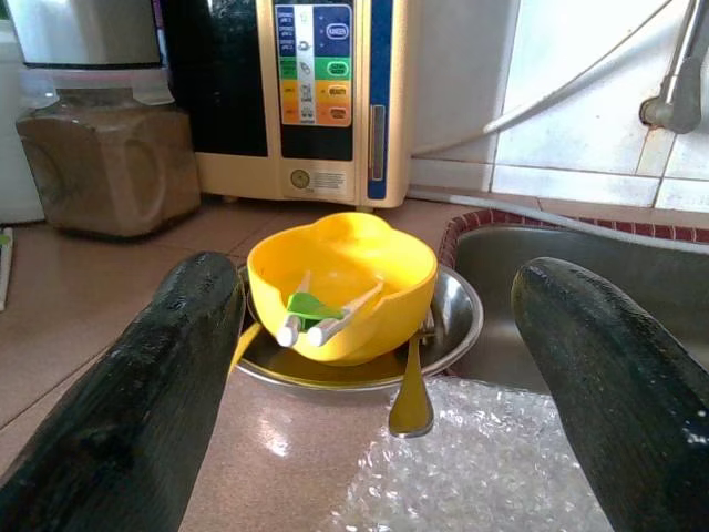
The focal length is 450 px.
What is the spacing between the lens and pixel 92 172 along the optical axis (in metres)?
0.362

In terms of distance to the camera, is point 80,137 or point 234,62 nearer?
point 80,137

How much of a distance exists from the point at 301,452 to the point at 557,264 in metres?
0.158

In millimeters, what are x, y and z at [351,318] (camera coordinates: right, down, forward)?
(-4, 24, 199)

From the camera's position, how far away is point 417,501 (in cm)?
16.8

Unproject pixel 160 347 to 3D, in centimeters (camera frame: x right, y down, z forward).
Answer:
(-3.0, 1.2, 6.6)

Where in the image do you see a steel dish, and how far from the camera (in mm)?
[449, 334], 270 mm

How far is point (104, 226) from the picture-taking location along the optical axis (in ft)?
1.259

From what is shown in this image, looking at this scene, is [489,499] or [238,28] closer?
[489,499]

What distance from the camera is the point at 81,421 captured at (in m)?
0.055

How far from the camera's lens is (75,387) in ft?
0.200

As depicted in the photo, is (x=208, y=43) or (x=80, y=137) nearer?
(x=80, y=137)

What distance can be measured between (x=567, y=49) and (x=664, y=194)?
20.7 centimetres

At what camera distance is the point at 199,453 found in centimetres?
7.6

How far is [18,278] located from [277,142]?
24.0cm

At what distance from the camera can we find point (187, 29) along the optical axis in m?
0.405

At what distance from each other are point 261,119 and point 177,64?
9.5 cm

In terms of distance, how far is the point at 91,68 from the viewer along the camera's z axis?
358 millimetres
